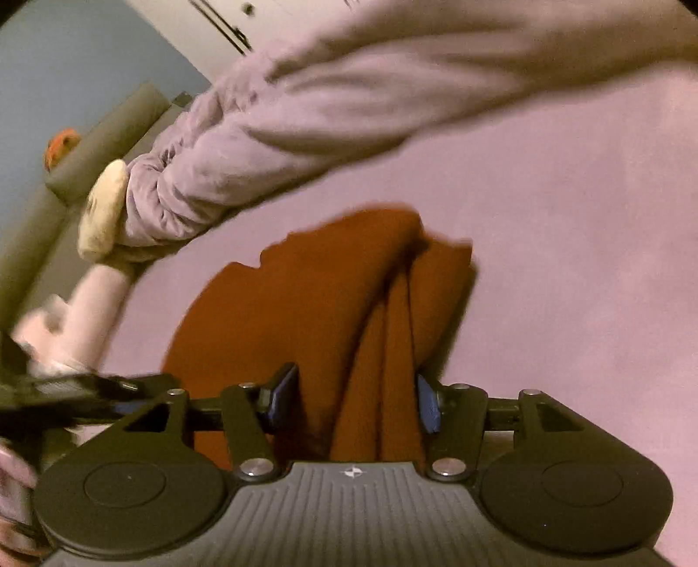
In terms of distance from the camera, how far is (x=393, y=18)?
0.246 metres

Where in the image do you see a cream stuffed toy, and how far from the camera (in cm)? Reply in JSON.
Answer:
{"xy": [102, 210], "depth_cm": 57.9}

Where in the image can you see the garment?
(305, 297)

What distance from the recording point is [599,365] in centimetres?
11.7

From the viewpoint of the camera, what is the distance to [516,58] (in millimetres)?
211

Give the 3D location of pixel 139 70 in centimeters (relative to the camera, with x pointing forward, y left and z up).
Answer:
(142.3, 142.0, 148.2)

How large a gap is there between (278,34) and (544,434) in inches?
93.07

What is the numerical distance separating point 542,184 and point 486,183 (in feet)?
0.150

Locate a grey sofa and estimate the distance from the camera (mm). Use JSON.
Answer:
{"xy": [100, 135], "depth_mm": 1069}

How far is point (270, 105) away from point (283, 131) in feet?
0.227

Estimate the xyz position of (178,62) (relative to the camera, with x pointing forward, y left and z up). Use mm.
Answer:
(1695, 1295, 1714)

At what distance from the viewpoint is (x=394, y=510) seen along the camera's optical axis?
45 mm

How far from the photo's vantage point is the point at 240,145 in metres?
0.415

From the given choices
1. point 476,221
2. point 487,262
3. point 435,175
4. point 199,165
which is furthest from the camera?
point 199,165

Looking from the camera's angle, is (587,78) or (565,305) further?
(587,78)

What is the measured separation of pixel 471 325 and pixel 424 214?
10.9cm

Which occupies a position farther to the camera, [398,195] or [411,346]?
[398,195]

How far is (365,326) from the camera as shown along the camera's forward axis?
14.5 cm

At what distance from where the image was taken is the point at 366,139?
32.2 centimetres

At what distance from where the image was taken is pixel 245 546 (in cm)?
3.6
